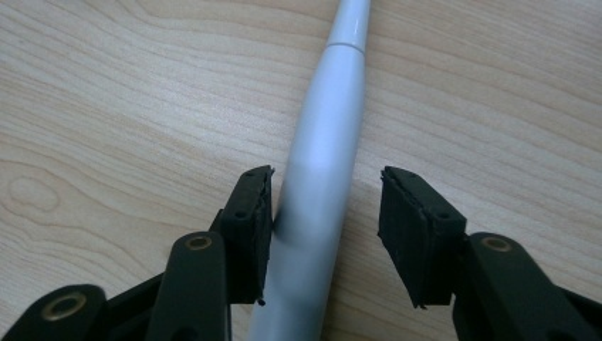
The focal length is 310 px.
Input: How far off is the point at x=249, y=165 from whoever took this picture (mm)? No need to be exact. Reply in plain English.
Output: From the viewpoint of this photo, the point at x=249, y=165 is 129 mm away.
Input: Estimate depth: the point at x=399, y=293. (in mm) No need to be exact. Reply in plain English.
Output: The camera depth at the point at x=399, y=293 is 118 mm.
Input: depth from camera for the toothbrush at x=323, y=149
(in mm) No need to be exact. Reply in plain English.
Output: Measured from the camera, the toothbrush at x=323, y=149 is 103 mm away.
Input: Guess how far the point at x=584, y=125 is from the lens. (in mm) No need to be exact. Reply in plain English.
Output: The distance between the lens and the point at x=584, y=125 is 123 mm.
